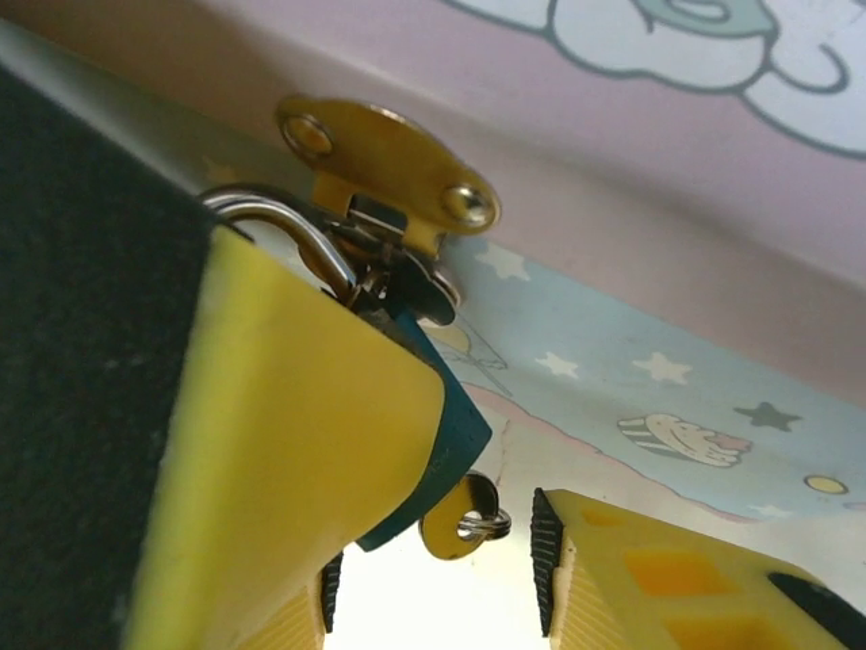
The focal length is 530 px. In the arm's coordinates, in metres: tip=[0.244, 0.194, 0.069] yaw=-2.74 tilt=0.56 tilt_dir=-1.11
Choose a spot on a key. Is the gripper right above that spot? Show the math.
Key: at (453, 526)
Spot straight below the gripper: (438, 515)
Offset right in the image ≈ 0.003 m
Offset up in the image ≈ 0.002 m
Image right, in the arm's axes = (cos(yaw), sin(yaw)) = (cos(-2.74), sin(-2.74)) = (-0.920, -0.391)
Image up, in the arm's axes = (-sin(yaw), cos(yaw)) = (0.391, -0.920)
Move = offset right × image right + offset up × image up = 0.003 × (-0.920, -0.391) + 0.002 × (0.391, -0.920) = (-0.002, -0.003) m
Goal = tip + move = (0.244, 0.194) + (-0.002, -0.003) = (0.242, 0.191) m
Distance to move = √((-0.002)² + (-0.003)²) = 0.004 m
Lined up (within 0.02 m)? 0.004 < 0.02, so yes
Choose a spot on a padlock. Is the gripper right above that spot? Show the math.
Padlock: at (453, 440)
Spot straight below the gripper: (438, 515)
Offset right in the image ≈ 0.003 m
Offset up in the image ≈ 0.016 m
Image right, in the arm's axes = (cos(yaw), sin(yaw)) = (cos(-2.74), sin(-2.74)) = (-0.920, -0.391)
Image up, in the arm's axes = (-sin(yaw), cos(yaw)) = (0.391, -0.920)
Move = offset right × image right + offset up × image up = 0.003 × (-0.920, -0.391) + 0.016 × (0.391, -0.920) = (0.003, -0.016) m
Goal = tip + move = (0.244, 0.194) + (0.003, -0.016) = (0.247, 0.178) m
Distance to move = √(0.003² + (-0.016)²) = 0.016 m
Lined up (within 0.02 m)? 0.016 < 0.02, so yes
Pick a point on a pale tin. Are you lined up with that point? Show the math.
Pale tin: at (650, 366)
Spot straight below the gripper: (438, 515)
Offset right in the image ≈ 0.031 m
Offset up in the image ≈ 0.026 m
Image right, in the arm's axes = (cos(yaw), sin(yaw)) = (cos(-2.74), sin(-2.74)) = (-0.920, -0.391)
Image up, in the arm's axes = (-sin(yaw), cos(yaw)) = (0.391, -0.920)
Move = offset right × image right + offset up × image up = 0.031 × (-0.920, -0.391) + 0.026 × (0.391, -0.920) = (-0.018, -0.036) m
Goal = tip + move = (0.244, 0.194) + (-0.018, -0.036) = (0.226, 0.158) m
Distance to move = √((-0.018)² + (-0.036)²) = 0.040 m
Lined up (within 0.02 m)? 0.040 ≥ 0.02, so no
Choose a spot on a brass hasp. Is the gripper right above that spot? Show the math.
Brass hasp: at (386, 163)
Spot straight below the gripper: (438, 515)
Offset right in the image ≈ -0.004 m
Offset up in the image ≈ 0.046 m
Image right, in the arm's axes = (cos(yaw), sin(yaw)) = (cos(-2.74), sin(-2.74)) = (-0.920, -0.391)
Image up, in the arm's axes = (-sin(yaw), cos(yaw)) = (0.391, -0.920)
Move = offset right × image right + offset up × image up = -0.004 × (-0.920, -0.391) + 0.046 × (0.391, -0.920) = (0.022, -0.041) m
Goal = tip + move = (0.244, 0.194) + (0.022, -0.041) = (0.266, 0.153) m
Distance to move = √(0.022² + (-0.041)²) = 0.047 m
Lined up (within 0.02 m)? 0.047 ≥ 0.02, so no
